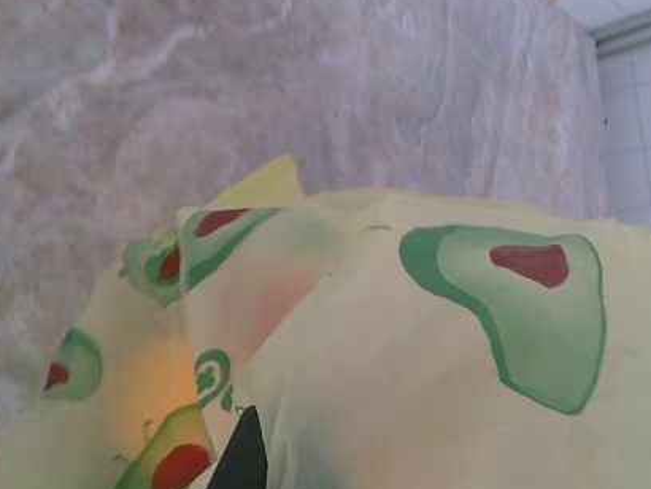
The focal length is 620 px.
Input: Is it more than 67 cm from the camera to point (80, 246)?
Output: No
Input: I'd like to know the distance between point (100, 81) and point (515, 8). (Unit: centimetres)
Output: 50.3 cm
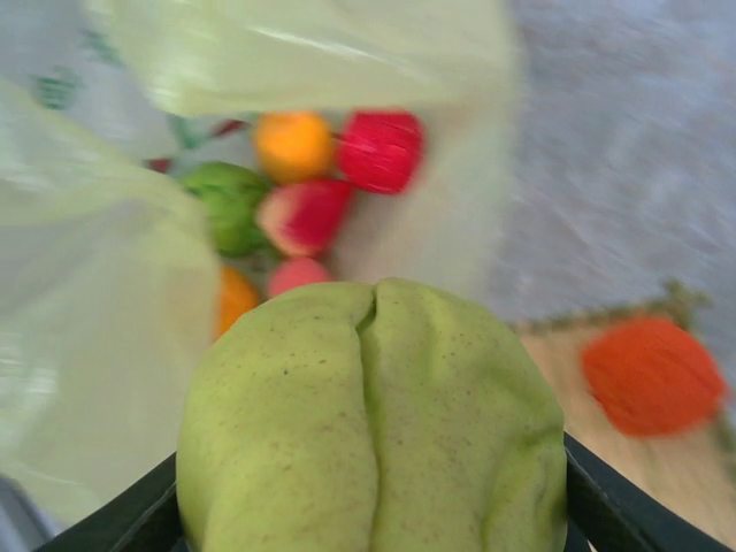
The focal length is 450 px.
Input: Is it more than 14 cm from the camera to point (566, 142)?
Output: Yes
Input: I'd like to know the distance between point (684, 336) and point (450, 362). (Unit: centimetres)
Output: 20.4 cm
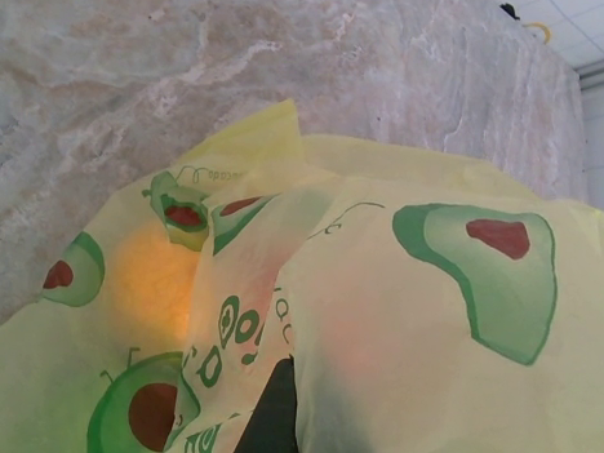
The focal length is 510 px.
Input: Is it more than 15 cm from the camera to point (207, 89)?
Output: Yes
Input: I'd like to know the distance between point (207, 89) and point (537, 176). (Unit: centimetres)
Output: 47.3 cm
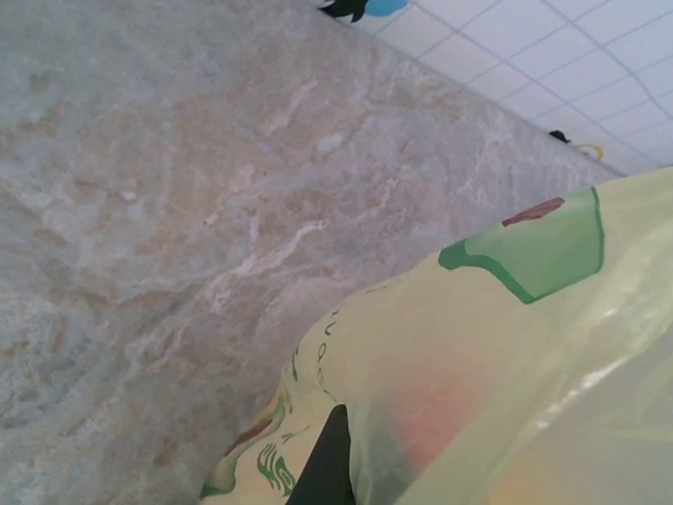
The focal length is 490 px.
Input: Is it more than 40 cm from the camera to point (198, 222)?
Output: No
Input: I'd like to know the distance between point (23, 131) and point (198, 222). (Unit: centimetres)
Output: 10.9 cm
